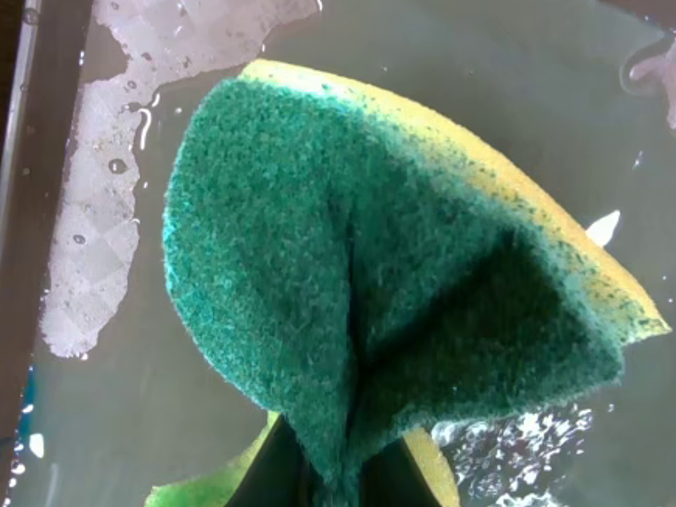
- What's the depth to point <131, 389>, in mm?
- 178 millimetres
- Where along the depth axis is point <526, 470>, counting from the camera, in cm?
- 23.7 centimetres
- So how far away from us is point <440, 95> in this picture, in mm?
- 183 millimetres
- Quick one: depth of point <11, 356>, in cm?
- 15.9 centimetres
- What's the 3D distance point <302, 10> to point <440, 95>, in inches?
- 2.3 inches
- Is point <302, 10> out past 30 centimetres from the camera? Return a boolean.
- false
